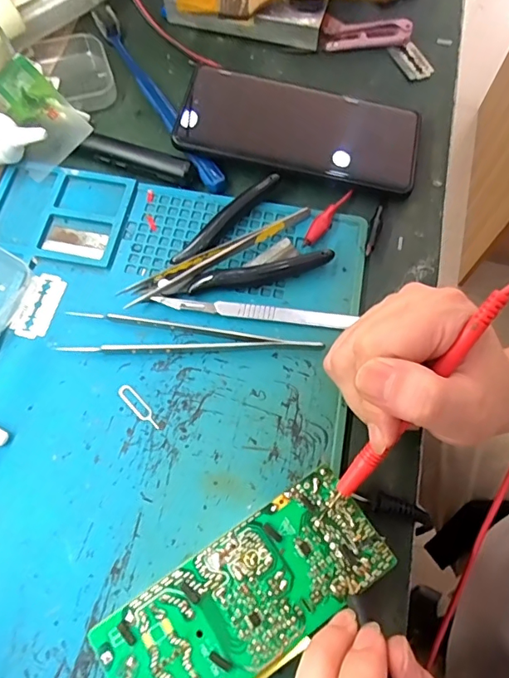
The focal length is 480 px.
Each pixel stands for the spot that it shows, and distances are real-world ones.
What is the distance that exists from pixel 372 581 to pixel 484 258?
1.108m

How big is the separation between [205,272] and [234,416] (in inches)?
3.58

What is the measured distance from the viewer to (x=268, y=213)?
0.324 meters

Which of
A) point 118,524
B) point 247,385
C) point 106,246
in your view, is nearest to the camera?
point 118,524

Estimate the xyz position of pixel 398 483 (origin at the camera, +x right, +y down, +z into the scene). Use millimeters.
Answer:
(80, 80, 262)

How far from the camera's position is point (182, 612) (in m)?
0.218

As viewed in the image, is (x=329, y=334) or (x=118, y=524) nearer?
(x=118, y=524)

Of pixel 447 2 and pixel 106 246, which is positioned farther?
pixel 447 2

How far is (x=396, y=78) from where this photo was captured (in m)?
0.369

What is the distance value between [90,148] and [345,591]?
1.026 feet

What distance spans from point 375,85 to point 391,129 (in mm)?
50

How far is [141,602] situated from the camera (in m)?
0.220

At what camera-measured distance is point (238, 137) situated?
0.331 metres

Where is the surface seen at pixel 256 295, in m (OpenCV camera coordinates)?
(0.002, -0.028, 0.302)

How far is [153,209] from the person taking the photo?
1.072 ft

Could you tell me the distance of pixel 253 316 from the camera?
11.53 inches

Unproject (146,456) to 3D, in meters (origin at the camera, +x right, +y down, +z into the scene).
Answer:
(-0.059, 0.065, 0.267)

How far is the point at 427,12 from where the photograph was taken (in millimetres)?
388

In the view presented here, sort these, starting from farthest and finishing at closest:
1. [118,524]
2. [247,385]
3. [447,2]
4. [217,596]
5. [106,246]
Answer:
[447,2], [106,246], [247,385], [118,524], [217,596]

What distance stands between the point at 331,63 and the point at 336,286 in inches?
7.69

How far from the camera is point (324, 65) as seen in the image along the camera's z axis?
0.375 metres

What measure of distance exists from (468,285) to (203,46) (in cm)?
98.0

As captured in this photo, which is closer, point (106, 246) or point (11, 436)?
point (11, 436)
